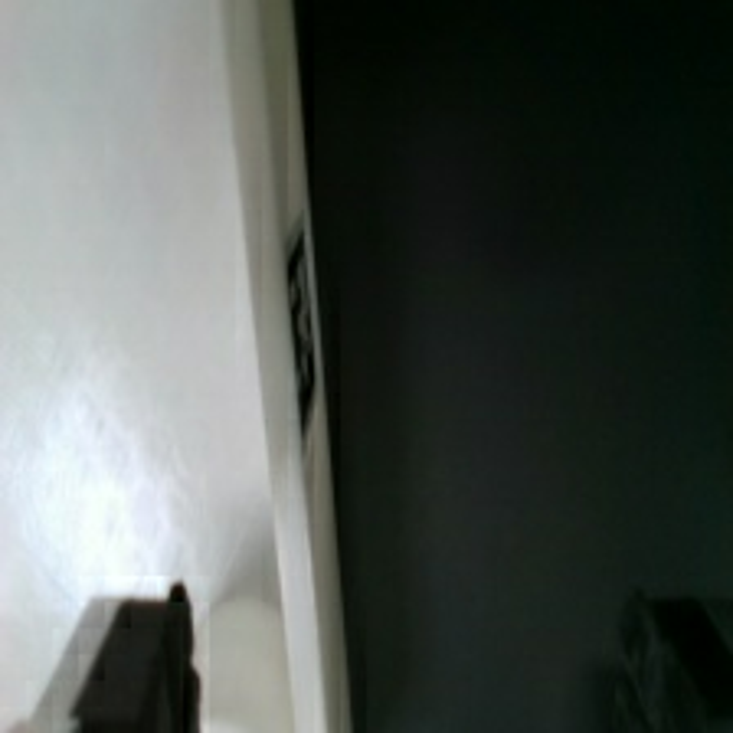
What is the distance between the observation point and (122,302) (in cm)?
12.1

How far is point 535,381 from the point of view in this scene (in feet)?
0.411

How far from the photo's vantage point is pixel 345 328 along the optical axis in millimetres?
123

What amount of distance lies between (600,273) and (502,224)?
0.024 metres

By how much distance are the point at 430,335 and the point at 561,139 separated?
0.038 metres

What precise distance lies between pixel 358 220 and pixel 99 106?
0.057m

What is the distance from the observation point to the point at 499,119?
4.46 inches

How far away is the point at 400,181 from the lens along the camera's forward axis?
116mm

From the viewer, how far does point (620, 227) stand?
11.8 centimetres

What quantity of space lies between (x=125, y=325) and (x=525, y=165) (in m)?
0.094

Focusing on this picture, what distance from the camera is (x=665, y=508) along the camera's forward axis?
0.131m

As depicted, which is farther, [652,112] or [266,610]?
[266,610]

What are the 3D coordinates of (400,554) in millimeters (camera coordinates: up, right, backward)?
(-29, 8, -135)

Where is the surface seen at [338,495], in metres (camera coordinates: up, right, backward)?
(-0.019, -0.009, -0.132)

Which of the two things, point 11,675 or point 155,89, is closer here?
point 155,89

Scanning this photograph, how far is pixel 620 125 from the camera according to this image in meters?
0.113

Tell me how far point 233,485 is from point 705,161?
11.7 cm

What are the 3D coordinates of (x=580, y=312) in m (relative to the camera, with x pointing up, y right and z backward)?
(0.006, 0.049, -0.122)

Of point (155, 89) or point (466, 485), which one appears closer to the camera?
point (155, 89)

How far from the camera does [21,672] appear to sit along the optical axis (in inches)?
5.67
